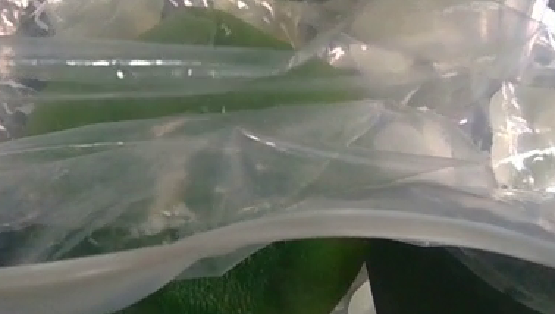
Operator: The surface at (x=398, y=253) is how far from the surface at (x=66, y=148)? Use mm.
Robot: 77
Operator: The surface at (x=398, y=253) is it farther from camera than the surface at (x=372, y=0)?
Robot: Nope
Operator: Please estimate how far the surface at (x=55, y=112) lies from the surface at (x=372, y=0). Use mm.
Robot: 80
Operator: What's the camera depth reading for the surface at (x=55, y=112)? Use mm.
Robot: 145
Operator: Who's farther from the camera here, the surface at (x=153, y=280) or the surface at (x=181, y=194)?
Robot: surface at (x=181, y=194)
